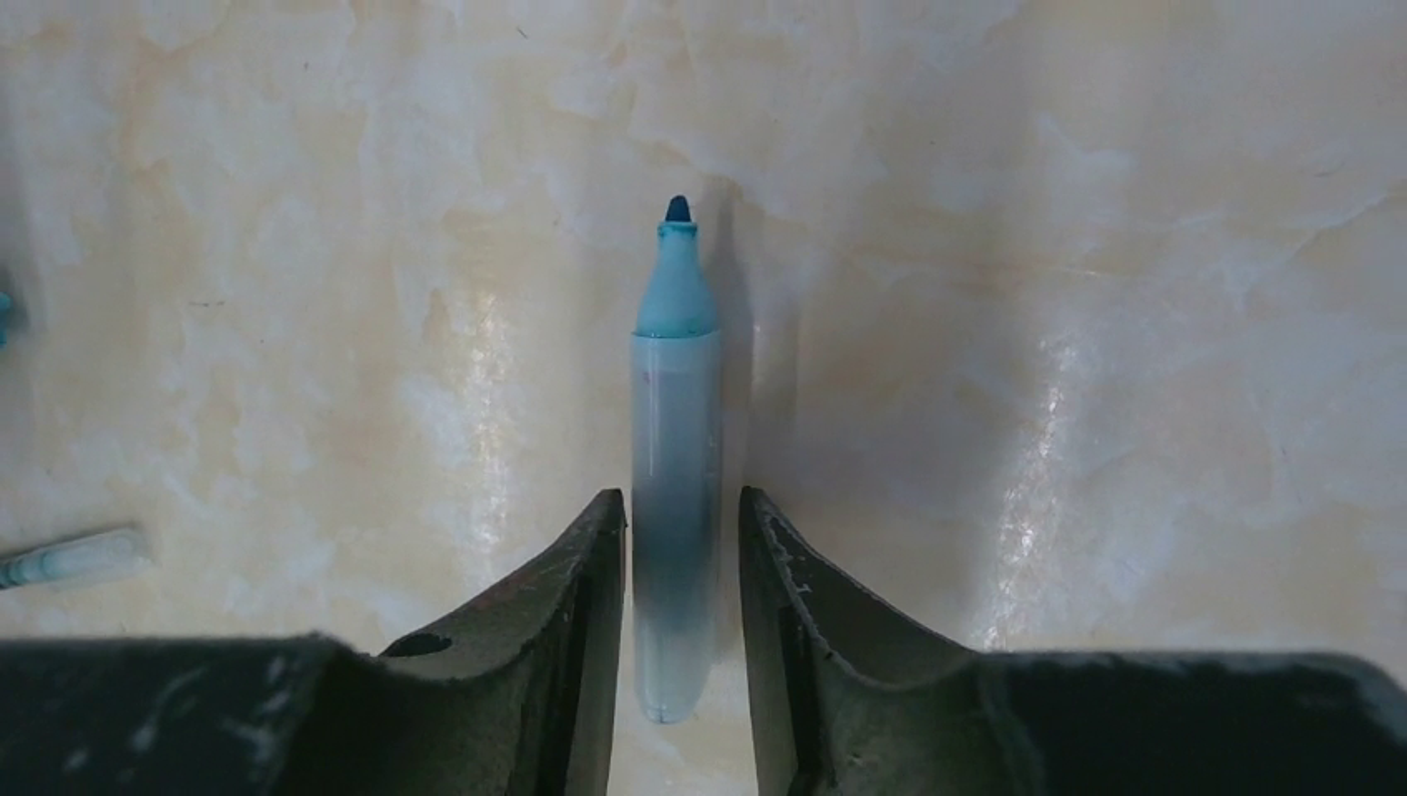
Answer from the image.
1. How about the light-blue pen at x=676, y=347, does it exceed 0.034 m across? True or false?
False
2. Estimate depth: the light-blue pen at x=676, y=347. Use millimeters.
Depth: 128 mm.
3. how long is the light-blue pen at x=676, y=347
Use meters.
close to 0.108 m
